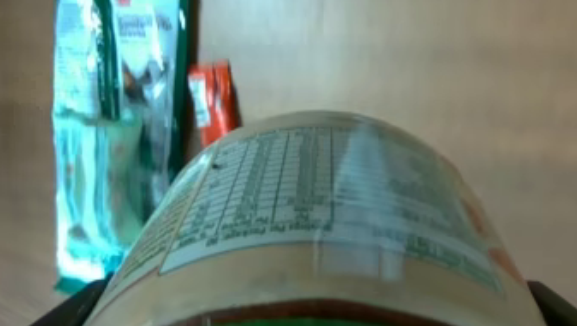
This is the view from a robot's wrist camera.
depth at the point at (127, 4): 395 millimetres.
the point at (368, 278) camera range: 63 millimetres.
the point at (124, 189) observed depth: 409 millimetres.
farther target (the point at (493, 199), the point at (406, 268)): The point at (493, 199).
